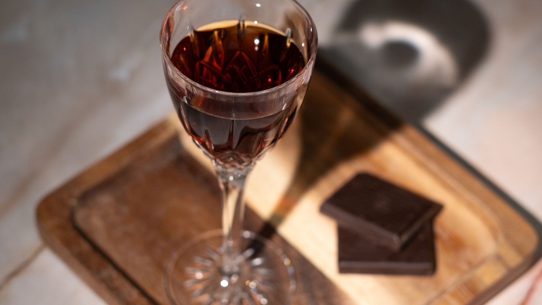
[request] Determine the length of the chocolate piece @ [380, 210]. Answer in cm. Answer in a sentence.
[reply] The longest side of the chocolate piece @ [380, 210] is approximately 5.0 cm.
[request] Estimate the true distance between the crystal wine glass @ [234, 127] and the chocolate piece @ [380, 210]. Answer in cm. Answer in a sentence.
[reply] The direct distance between the crystal wine glass @ [234, 127] and the chocolate piece @ [380, 210] works out to 12.2 cm.
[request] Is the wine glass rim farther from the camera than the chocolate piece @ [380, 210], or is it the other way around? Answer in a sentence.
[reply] Of the wine glass rim and the chocolate piece @ [380, 210], the camera is farther from the chocolate piece.
